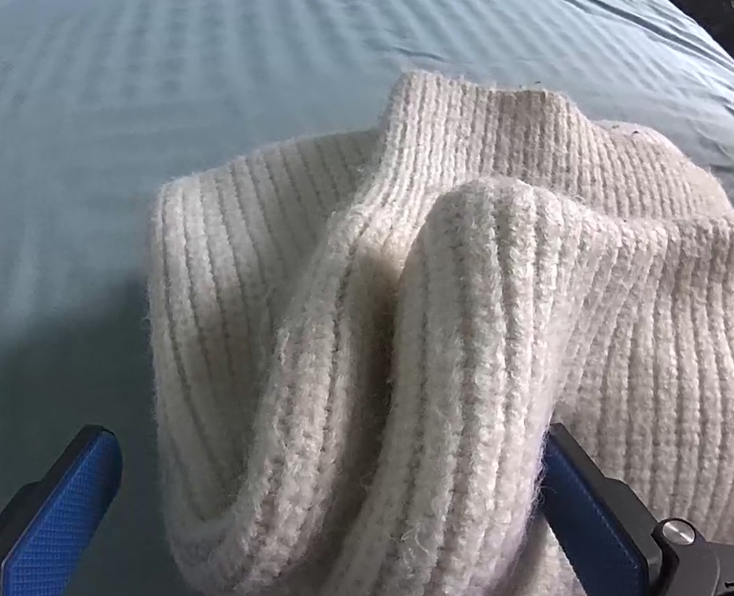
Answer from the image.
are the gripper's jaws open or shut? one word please open
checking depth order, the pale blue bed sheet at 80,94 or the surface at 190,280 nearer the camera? The surface at 190,280.
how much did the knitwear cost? i can't tell its price from the photo.
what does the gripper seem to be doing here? it seems to be picking up or folding a knit garment on a bed.
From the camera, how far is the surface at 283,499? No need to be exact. Roughly 4 in.
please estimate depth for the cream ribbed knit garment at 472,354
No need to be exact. Roughly 4 in.
